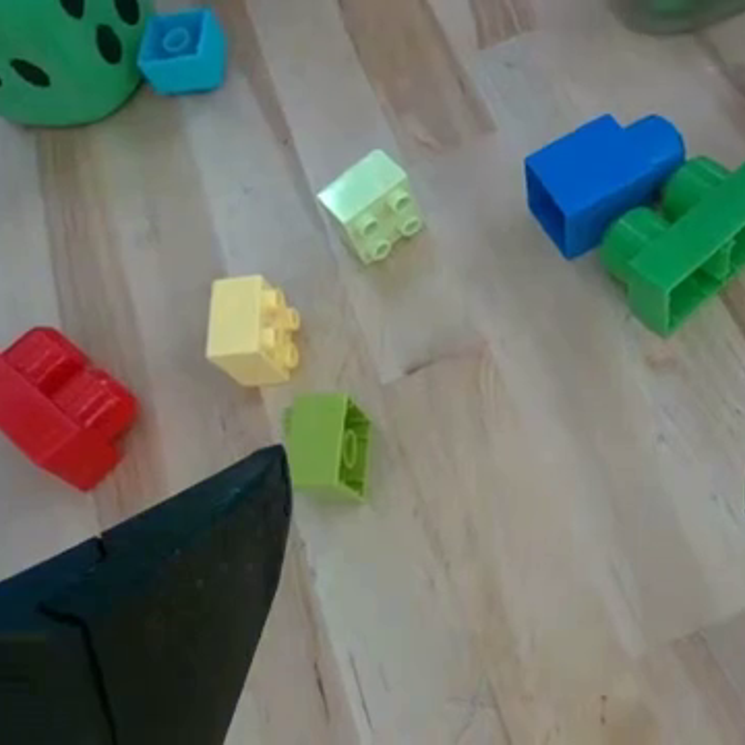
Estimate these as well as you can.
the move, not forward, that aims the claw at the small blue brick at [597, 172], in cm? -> Right 3.4 cm / up 3.6 cm
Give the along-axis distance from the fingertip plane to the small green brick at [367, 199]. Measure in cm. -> 16.7 cm
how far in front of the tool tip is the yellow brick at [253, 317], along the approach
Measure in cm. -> 14.0 cm
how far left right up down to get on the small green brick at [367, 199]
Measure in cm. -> Left 5.1 cm / up 2.6 cm
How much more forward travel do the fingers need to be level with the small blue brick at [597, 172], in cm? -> 16.1 cm
